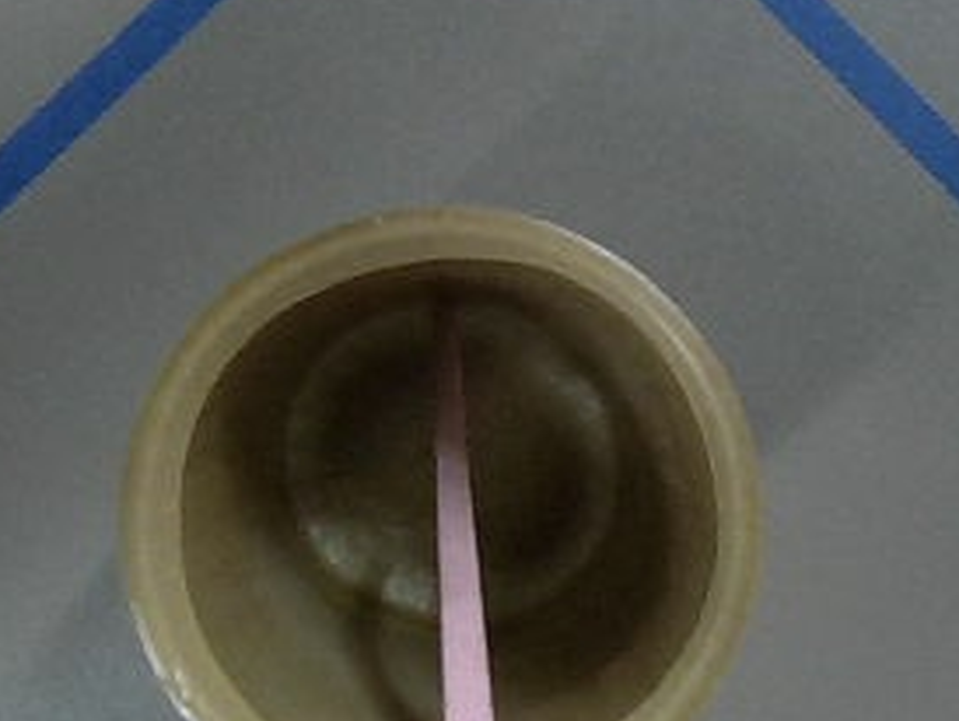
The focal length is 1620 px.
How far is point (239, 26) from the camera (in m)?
0.339
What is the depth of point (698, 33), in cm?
34.1
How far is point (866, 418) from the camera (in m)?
0.339
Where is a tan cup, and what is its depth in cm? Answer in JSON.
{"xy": [285, 442], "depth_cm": 31.9}
